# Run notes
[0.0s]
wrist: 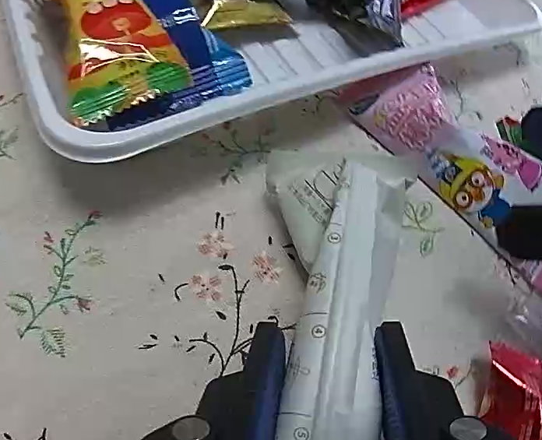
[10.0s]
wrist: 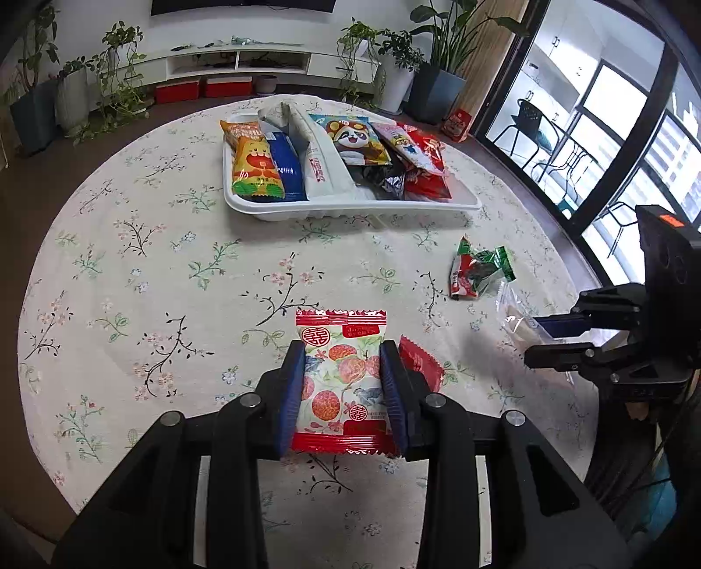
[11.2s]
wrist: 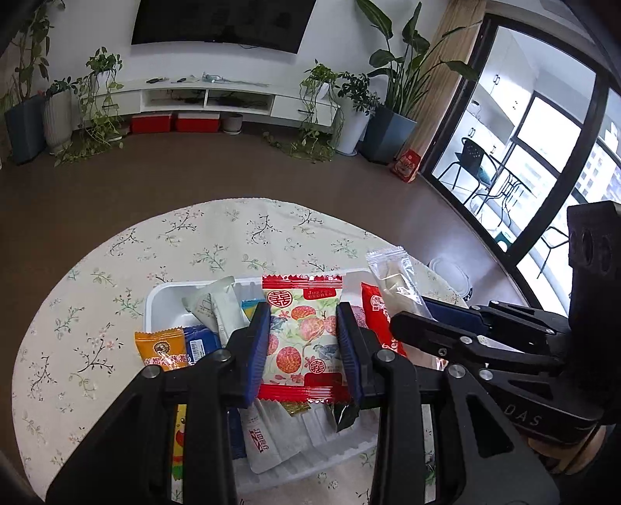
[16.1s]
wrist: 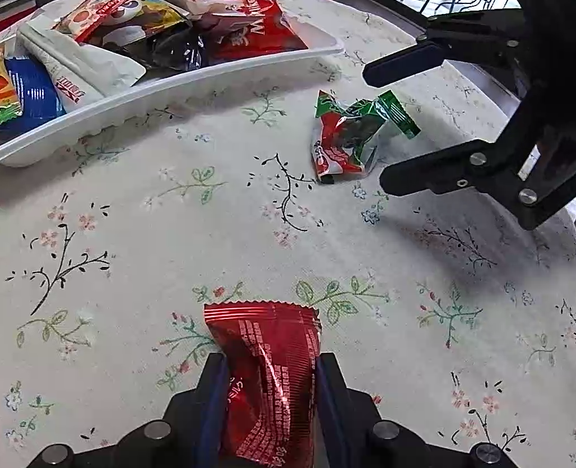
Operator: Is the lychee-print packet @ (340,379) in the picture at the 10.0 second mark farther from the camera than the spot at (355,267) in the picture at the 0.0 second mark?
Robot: Nope
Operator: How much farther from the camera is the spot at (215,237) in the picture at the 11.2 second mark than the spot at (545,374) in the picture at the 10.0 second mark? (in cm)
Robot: 14.3 centimeters
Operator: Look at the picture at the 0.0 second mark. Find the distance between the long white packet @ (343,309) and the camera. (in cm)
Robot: Around 11.9 centimeters
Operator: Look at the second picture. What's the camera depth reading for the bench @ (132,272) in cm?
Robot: Around 16.3 centimeters
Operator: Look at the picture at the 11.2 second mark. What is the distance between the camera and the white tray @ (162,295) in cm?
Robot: Around 23.2 centimeters
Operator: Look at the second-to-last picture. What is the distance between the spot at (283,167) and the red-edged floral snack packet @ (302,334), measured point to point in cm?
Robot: Around 186.4 centimeters
